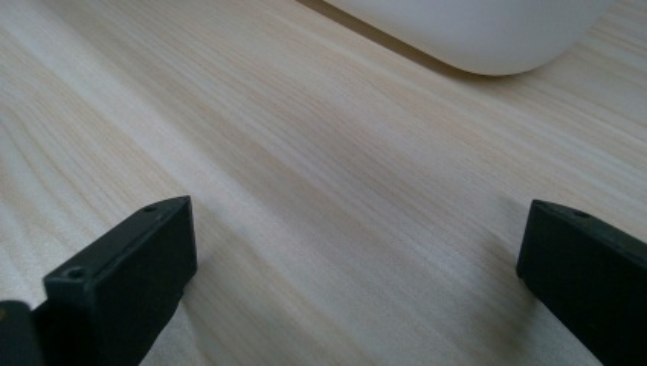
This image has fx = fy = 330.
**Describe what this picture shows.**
Two black gripper fingers are held apart over a light wood-grain surface, with part of a smooth white object with a rounded corner at the top.

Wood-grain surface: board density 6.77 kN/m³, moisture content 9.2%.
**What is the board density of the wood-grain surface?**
6.77 kN/m³

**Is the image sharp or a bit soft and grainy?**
A bit soft and grainy

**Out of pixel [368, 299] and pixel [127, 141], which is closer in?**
pixel [368, 299]

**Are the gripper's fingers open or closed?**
Open

